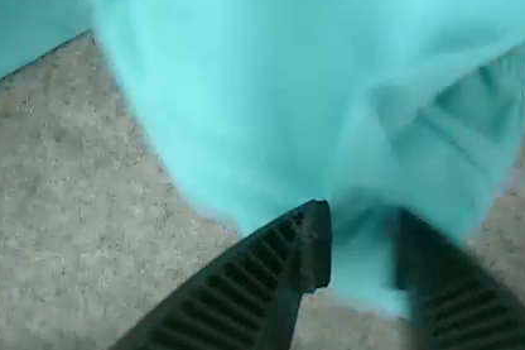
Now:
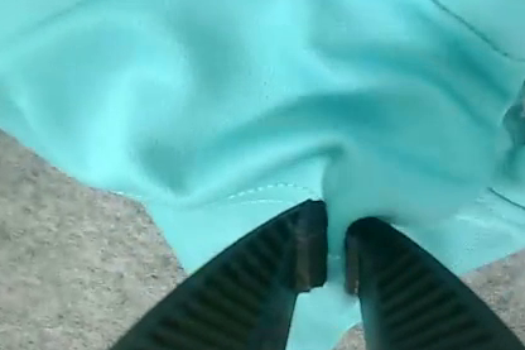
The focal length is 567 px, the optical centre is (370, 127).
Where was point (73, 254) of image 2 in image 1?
[134, 165]
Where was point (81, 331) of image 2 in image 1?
[117, 255]
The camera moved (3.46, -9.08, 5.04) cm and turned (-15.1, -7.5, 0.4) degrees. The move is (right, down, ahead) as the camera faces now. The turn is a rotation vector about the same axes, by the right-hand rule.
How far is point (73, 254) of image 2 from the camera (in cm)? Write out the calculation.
In image 1: (134, 165)
Lens distortion: small
Corrected for the turn = (134, 165) rotated by (15.1, 7.5, -0.4) degrees = (214, 17)
Disparity in y = 17 - 254 = -237 px
Pixels from centre = 17 - 127 = -110 px
Depth = (focal length * move down - pixels from centre * move ahead) / disparity = (567 * (-9.08) - (-110) * 5.04) / (-237) = (-5148.36 - (-554.4)) / (-237) = -4593.96 / (-237) = 19.4 cm
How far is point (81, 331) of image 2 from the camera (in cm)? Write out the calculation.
In image 1: (117, 255)
Lens distortion: small
Corrected for the turn = (117, 255) rotated by (15.1, 7.5, -0.4) degrees = (207, 102)
Disparity in y = 102 - 331 = -229 px
Pixels from centre = 102 - 127 = -25 px
Depth = (focal length * move down - pixels from centre * move ahead) / disparity = (567 * (-9.08) - (-25) * 5.04) / (-229) = (-5148.36 - (-126)) / (-229) = -5022.36 / (-229) = 21.9 cm
